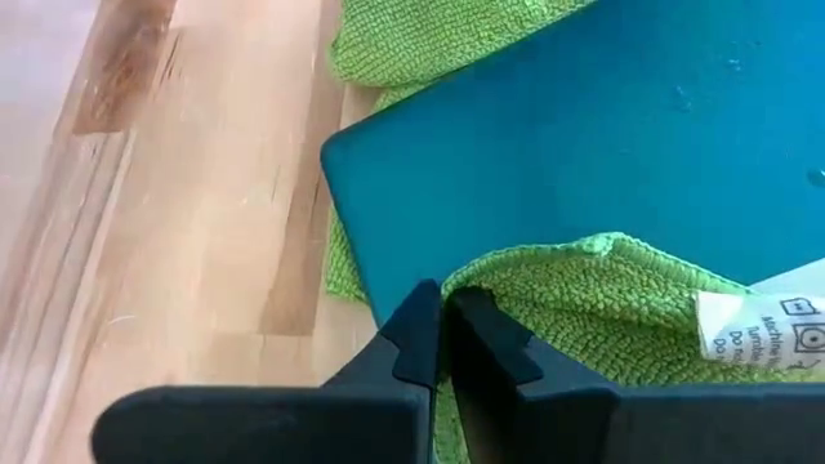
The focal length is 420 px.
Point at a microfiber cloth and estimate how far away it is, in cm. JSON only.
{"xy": [582, 290], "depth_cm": 9.7}
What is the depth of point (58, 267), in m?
0.157
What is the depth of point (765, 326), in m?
0.084
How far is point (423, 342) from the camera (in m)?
0.072
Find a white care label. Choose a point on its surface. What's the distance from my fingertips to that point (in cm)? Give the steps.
Where the fingertips would meet: pixel (450, 304), depth ~ 10.9 cm
White care label: pixel (774, 321), depth ~ 8.4 cm
Forward = object depth - fingertip depth = 8.4 - 10.9 = -2.5 cm
Right of the fingertips ~ 6.3 cm
Down from the fingertips ~ -0.1 cm
Straight-line distance = sqrt(forward**2 + right**2 + down**2) = sqrt((-2.5)**2 + 6.3**2 + (-0.1)**2) = 6.8 cm
